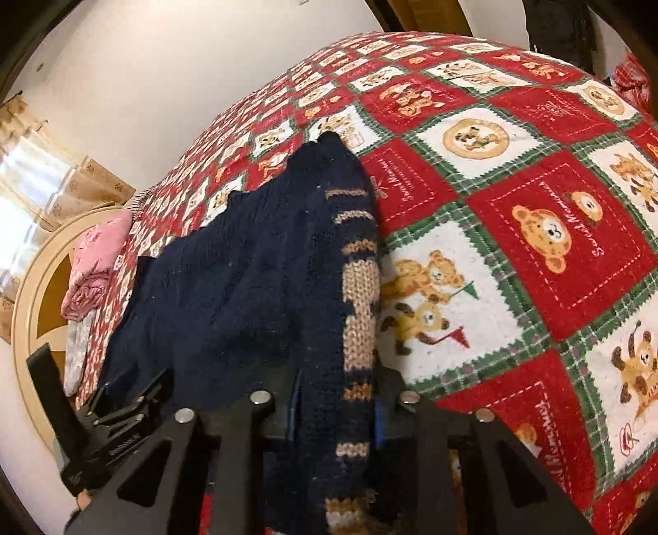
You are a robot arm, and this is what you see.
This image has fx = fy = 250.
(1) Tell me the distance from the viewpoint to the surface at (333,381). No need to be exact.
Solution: 9 centimeters.
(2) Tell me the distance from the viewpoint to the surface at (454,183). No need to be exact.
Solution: 14 centimeters.
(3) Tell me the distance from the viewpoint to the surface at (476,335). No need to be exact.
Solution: 10 centimeters.
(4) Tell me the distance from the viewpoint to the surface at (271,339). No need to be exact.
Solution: 14 centimeters.
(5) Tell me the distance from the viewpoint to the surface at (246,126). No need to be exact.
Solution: 51 centimeters.
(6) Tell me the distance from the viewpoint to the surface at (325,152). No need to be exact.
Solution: 17 centimeters.
